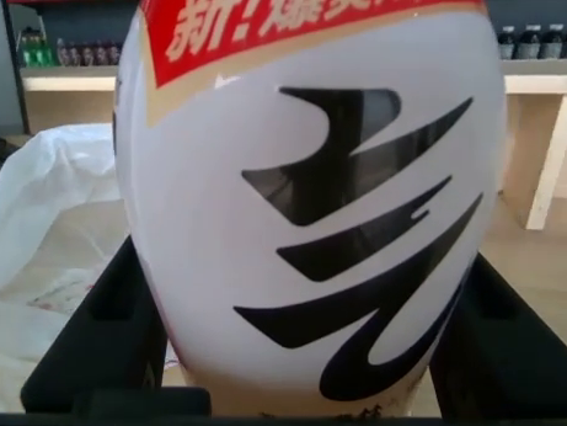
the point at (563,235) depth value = 18.2 inches
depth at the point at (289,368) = 2.9 inches
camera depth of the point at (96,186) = 18.7 inches
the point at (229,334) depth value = 2.8 inches
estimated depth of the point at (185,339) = 3.0 inches
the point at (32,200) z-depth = 16.6 inches
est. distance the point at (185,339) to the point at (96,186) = 17.8 inches
